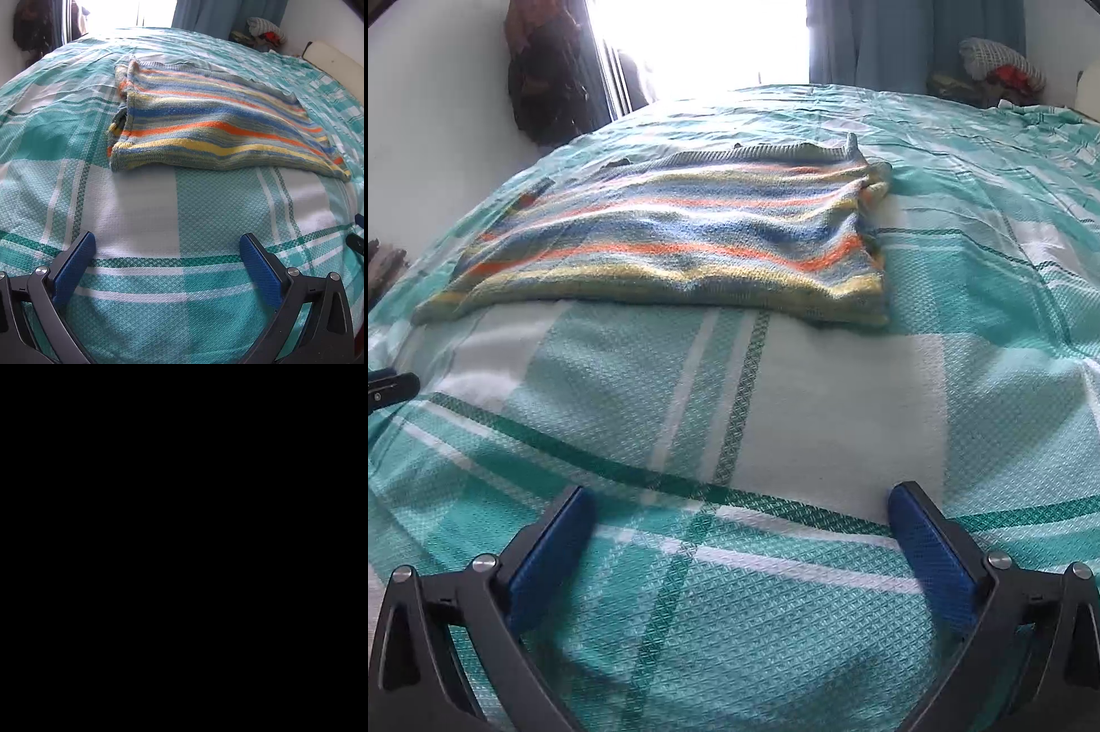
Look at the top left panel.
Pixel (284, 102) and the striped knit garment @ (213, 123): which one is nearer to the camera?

striped knit garment @ (213, 123)

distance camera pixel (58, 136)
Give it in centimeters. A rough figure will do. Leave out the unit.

13

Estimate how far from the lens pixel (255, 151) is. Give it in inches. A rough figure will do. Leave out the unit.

6

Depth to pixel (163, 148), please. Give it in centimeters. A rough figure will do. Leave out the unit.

13

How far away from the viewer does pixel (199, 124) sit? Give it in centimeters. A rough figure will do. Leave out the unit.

16

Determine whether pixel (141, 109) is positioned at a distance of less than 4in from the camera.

No

